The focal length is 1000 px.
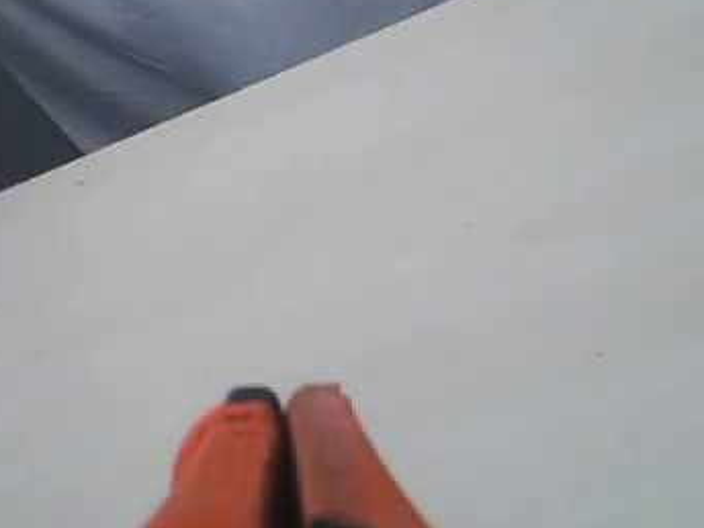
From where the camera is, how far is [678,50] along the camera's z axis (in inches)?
20.60

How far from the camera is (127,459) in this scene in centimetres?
43.1

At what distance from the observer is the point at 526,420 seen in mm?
367

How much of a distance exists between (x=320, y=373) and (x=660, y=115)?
0.668ft

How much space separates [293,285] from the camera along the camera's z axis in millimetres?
483

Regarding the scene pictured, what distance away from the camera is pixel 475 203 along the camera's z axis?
0.482 metres

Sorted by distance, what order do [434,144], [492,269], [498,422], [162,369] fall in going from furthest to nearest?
[434,144]
[162,369]
[492,269]
[498,422]

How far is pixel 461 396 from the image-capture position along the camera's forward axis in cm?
38.7

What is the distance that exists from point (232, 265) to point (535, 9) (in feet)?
0.848

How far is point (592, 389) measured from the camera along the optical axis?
1.203 feet

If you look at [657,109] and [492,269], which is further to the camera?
[657,109]

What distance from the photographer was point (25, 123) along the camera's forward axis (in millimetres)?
1028

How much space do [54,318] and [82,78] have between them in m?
0.453

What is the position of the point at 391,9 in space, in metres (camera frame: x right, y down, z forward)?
(0.033, -0.211, 0.826)

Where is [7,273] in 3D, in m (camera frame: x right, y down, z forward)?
(-0.212, 0.006, 0.609)

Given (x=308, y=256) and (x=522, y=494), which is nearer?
(x=522, y=494)

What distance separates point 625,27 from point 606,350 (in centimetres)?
25.2

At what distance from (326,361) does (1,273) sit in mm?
277

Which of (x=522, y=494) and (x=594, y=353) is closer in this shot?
(x=522, y=494)

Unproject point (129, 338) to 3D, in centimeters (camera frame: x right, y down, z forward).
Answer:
(-11.1, 3.7, 50.0)

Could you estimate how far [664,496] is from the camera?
0.324m

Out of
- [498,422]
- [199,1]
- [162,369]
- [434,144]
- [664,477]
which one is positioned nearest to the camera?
[664,477]

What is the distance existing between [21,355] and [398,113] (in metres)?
0.249
